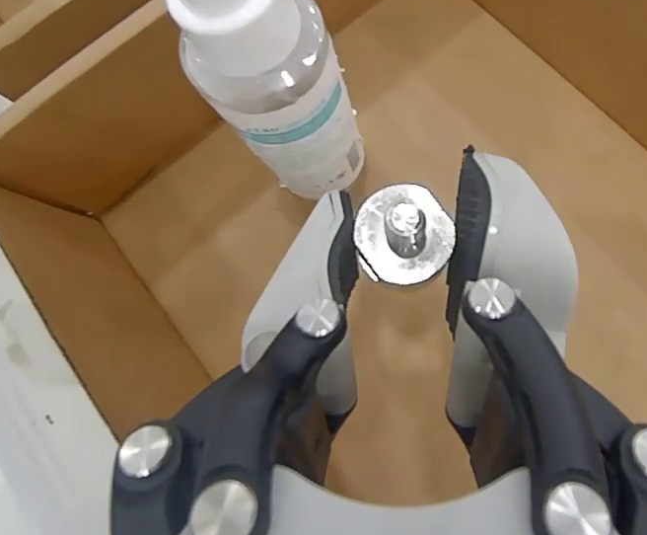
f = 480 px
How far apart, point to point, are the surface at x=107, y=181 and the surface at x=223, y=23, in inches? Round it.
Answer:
5
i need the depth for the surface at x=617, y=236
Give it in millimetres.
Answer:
179
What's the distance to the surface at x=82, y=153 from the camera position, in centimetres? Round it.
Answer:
20
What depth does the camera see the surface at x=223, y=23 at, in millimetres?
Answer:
102
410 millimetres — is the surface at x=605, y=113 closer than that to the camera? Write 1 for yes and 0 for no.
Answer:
1
